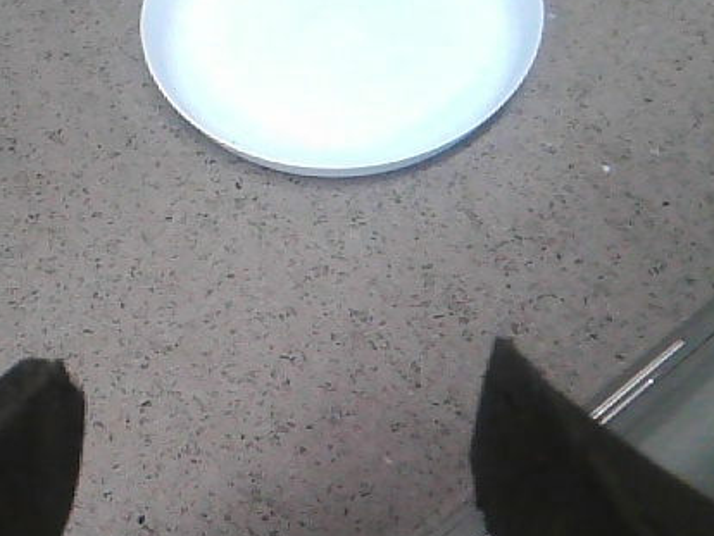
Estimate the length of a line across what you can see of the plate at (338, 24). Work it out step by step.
Physical span ≈ 18.2 cm
Opposite edges: (142, 24), (542, 24)
Span in the image = 542 − 142 = 400 px
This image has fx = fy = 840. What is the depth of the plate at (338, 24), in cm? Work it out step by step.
Depth = focal length × physical span ÷ span in the image = 840 × 18.2 ÷ 400 = 38.2 cm
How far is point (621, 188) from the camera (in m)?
0.352
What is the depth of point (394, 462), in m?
0.301
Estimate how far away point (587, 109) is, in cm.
37.3
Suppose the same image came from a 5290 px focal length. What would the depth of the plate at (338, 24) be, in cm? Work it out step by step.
Depth = focal length × physical span ÷ span in the image = 5290 × 18.2 ÷ 400 = 240.7 cm
